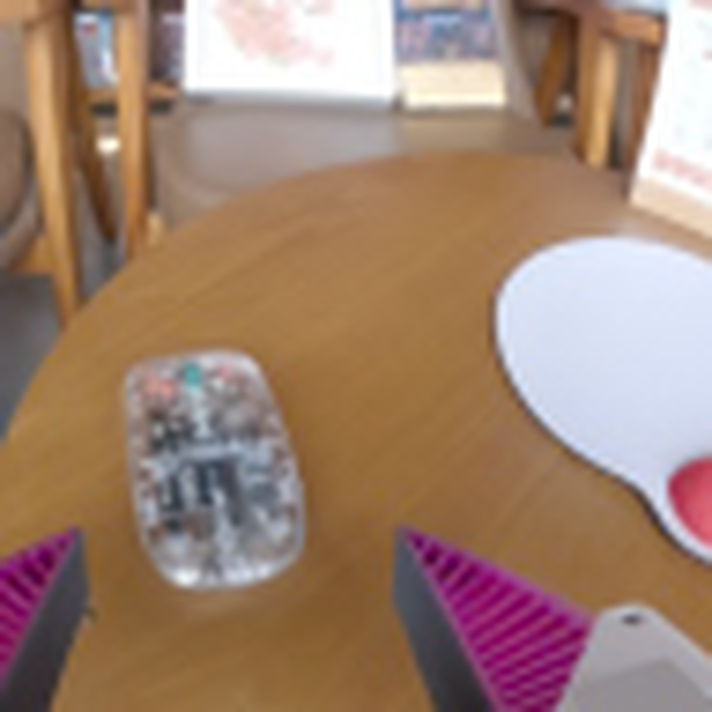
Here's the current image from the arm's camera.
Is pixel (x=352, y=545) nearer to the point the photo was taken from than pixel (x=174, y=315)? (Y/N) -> Y
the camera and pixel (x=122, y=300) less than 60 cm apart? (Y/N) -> Y
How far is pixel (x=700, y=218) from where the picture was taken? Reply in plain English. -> I'd estimate 45.8 cm.
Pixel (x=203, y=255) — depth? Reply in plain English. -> Close to 37.1 cm.
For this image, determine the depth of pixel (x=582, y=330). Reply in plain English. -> It's about 35.0 cm away.
